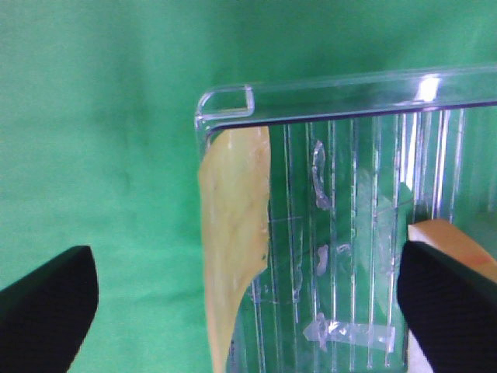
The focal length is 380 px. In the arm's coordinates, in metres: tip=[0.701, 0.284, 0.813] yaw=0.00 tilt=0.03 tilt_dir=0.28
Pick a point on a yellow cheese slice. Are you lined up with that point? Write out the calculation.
Yellow cheese slice: pixel (234, 175)
Spot straight below the gripper: (241, 203)
Offset right in the picture ≈ -0.003 m
Offset up in the picture ≈ 0.011 m
Picture right, in the arm's axes = (cos(yaw), sin(yaw)) = (cos(0.00), sin(0.00)) = (1.000, 0.000)
Picture up, in the arm's axes = (-sin(yaw), cos(yaw)) = (0.000, 1.000)
Move = offset right · picture right + offset up · picture up = -0.003 · (1.000, 0.000) + 0.011 · (0.000, 1.000) = (-0.003, 0.011) m
Target = tip + move = (0.701, 0.284) + (-0.003, 0.011) = (0.698, 0.295) m
Length of the move = √((-0.003)² + 0.011²) = 0.011 m
Lined up (within 0.02 m)? 0.011 < 0.02, so yes
